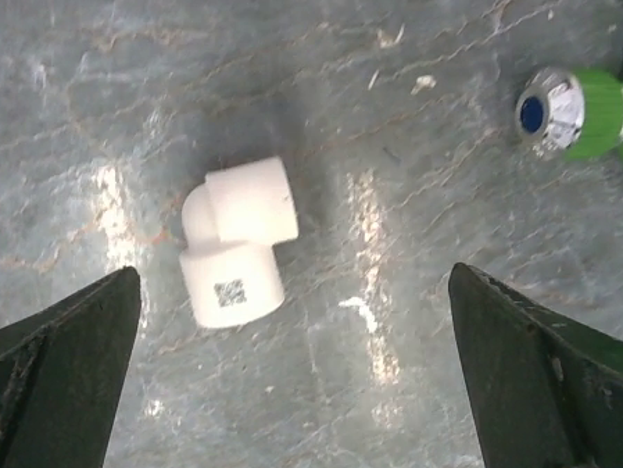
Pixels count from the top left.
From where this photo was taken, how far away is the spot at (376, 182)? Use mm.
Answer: 241 mm
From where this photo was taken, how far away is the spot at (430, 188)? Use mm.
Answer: 245 mm
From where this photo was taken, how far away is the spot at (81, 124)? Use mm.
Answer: 221 mm
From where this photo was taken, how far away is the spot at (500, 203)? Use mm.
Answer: 251 mm
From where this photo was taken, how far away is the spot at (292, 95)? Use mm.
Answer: 229 mm
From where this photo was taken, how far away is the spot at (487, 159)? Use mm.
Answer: 246 mm
